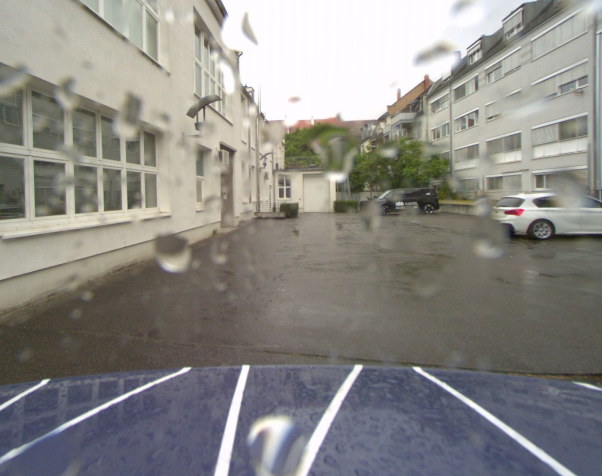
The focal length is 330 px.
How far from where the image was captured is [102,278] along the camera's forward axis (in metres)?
5.56

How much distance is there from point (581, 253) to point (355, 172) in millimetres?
31224

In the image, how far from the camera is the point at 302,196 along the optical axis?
31.4m

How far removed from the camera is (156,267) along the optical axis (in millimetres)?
7220

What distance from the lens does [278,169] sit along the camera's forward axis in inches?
1232

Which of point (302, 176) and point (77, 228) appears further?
point (302, 176)

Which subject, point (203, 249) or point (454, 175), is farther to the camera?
point (454, 175)

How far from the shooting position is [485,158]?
103 feet

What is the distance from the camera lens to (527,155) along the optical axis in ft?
86.6

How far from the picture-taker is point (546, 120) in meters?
24.4

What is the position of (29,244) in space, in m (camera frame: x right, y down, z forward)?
(-3.70, 0.12, 4.03)

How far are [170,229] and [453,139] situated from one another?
35.1 metres

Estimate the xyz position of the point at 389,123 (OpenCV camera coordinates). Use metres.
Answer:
(13.63, -18.32, 54.37)

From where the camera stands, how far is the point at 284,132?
72.4 meters

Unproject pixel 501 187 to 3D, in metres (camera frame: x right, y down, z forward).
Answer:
(17.00, -4.61, 32.07)

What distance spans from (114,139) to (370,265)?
6.49m

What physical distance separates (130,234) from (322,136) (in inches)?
2281

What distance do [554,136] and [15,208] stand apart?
95.1 feet

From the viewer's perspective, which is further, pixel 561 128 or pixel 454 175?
pixel 454 175

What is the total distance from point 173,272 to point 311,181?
26.1 m

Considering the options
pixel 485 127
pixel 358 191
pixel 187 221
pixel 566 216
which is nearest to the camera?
pixel 187 221

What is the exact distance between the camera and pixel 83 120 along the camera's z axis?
5.52 meters

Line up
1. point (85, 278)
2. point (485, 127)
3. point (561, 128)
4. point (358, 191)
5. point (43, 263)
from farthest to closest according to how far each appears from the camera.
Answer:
point (358, 191)
point (485, 127)
point (561, 128)
point (85, 278)
point (43, 263)
